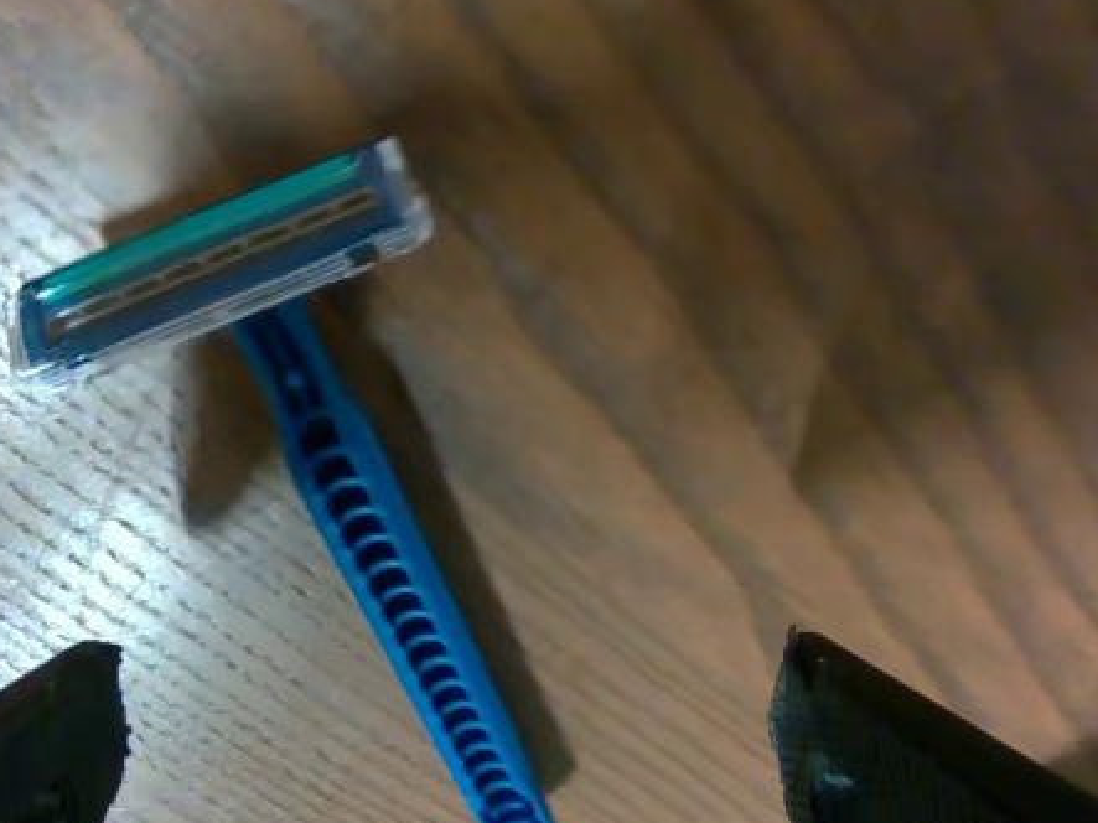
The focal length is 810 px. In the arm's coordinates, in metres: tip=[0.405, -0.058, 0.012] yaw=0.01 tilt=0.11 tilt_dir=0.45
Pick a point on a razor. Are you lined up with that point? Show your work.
Razor: at (340, 479)
Going straight down, the gripper lands at: (414, 602)
Offset right in the image ≈ -0.009 m
Offset up in the image ≈ 0.019 m
Image right, in the arm's axes = (cos(yaw), sin(yaw)) = (cos(0.01), sin(0.01)) = (1.000, 0.010)
Image up, in the arm's axes = (-sin(yaw), cos(yaw)) = (-0.010, 1.000)
Move = offset right * image right + offset up * image up = -0.009 * (1.000, 0.010) + 0.019 * (-0.010, 1.000) = (-0.009, 0.019) m
Target = tip + move = (0.405, -0.058) + (-0.009, 0.019) = (0.396, -0.039) m
Length of the move = sqrt((-0.009)^2 + 0.019^2) = 0.021 m
Lined up (within 0.02 m)? 0.021 >= 0.02, so no
